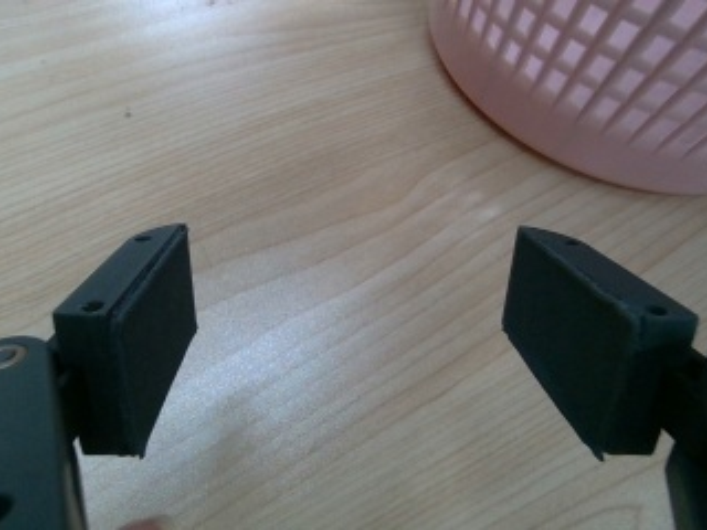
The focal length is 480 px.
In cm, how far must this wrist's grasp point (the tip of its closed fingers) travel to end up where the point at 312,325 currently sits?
4.8

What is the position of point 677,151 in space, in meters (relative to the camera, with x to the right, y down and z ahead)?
(0.110, -0.039, 0.170)

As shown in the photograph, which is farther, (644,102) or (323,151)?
(323,151)

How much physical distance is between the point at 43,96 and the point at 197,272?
0.349ft

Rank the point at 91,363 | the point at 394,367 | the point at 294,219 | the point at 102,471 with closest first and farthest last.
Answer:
the point at 91,363, the point at 102,471, the point at 394,367, the point at 294,219

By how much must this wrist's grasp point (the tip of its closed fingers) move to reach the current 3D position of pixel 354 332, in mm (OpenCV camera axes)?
(-2, 16, 44)

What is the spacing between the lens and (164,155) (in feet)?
0.59

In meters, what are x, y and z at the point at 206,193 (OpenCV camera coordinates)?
(-0.055, -0.027, 0.174)

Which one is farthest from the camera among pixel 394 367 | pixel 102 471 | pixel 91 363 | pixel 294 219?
pixel 294 219

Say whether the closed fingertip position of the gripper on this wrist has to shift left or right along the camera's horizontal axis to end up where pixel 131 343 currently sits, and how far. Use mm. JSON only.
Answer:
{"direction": "left", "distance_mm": 37}

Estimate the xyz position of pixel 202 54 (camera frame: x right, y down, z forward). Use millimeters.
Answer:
(-67, -94, 206)

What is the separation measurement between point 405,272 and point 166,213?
0.289ft

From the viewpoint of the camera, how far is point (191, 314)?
106mm

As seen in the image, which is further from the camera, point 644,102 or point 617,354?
point 644,102

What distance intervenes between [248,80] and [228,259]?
8.7cm

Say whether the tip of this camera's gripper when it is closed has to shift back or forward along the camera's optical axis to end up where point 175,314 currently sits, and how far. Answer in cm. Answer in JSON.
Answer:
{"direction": "back", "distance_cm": 1.9}

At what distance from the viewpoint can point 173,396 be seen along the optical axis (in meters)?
0.14

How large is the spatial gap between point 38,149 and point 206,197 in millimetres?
69

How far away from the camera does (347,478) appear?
0.14 meters

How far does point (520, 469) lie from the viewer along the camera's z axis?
14.5 centimetres

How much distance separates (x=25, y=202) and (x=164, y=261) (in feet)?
0.37

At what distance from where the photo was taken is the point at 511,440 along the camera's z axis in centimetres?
14.8

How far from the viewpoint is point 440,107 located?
0.685 ft

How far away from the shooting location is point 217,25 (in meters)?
0.22

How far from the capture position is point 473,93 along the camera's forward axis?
0.658ft

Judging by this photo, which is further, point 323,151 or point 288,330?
point 323,151

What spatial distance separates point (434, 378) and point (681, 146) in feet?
0.38
